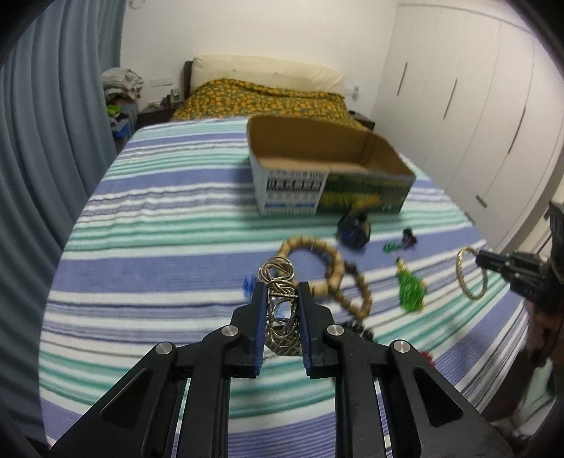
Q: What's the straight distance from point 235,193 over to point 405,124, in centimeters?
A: Estimated: 251.9 centimeters.
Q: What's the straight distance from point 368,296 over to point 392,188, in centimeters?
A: Estimated: 19.3 centimeters.
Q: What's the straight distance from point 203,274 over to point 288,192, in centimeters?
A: Estimated: 15.4 centimeters.
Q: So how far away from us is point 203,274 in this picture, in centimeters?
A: The camera is 23.4 centimeters from point 203,274.
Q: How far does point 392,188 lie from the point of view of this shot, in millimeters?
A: Looks like 324 millimeters.
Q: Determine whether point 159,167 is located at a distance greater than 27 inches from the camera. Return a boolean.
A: False
